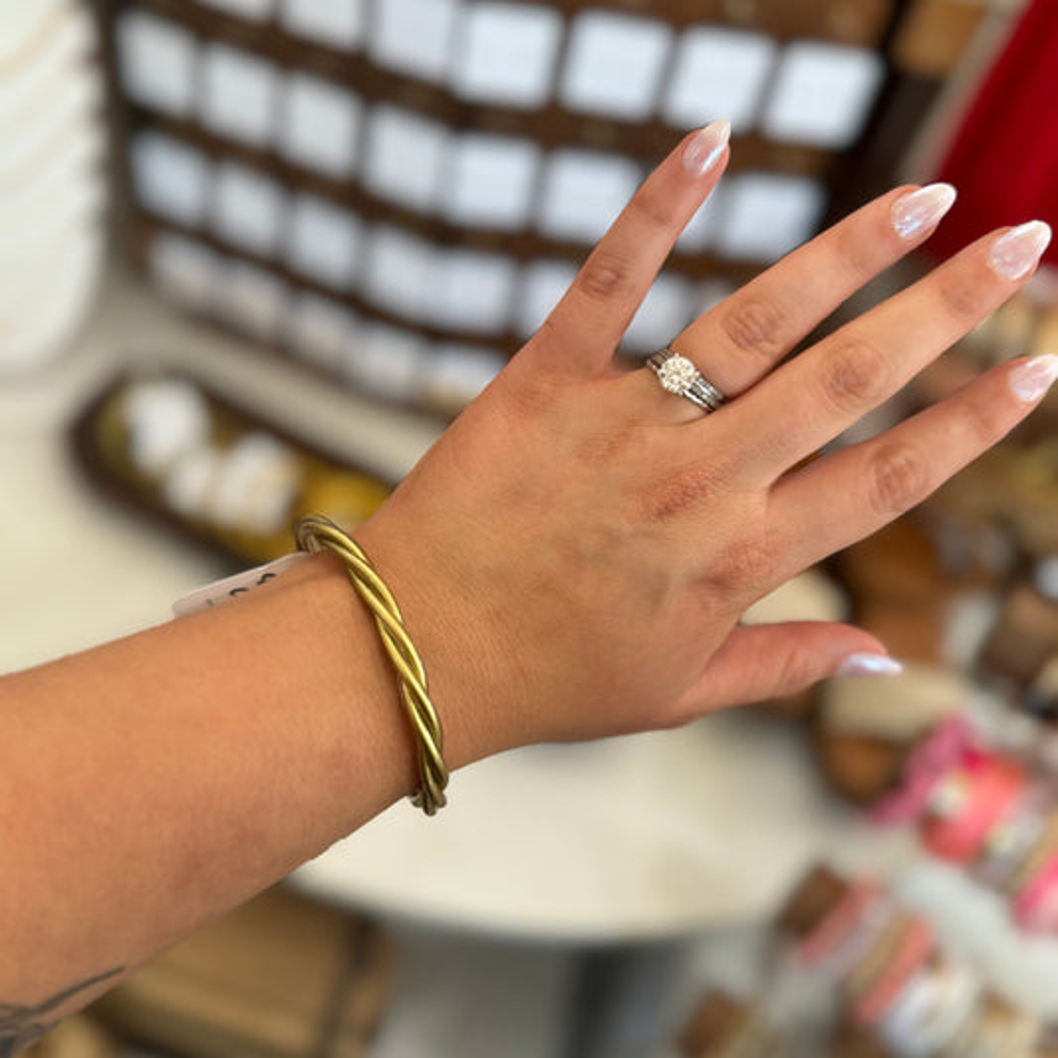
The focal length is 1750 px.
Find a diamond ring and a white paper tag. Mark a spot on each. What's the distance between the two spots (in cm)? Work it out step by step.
Diamond ring: pixel (685, 380), depth ≈ 39.1 cm
White paper tag: pixel (235, 586), depth ≈ 39.3 cm
Offset across the image ≈ 11.1 cm
Depth offset = 39.3 - 39.1 = 0.2 cm
Total distance = √(offset across the image² + depth offset²) = √(11.1² + 0.2²) = 11.1 cm
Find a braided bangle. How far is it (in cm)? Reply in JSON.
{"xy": [394, 646], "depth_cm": 36.9}
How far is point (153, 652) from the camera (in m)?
0.36
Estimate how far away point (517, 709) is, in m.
0.39
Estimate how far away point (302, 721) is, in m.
0.36
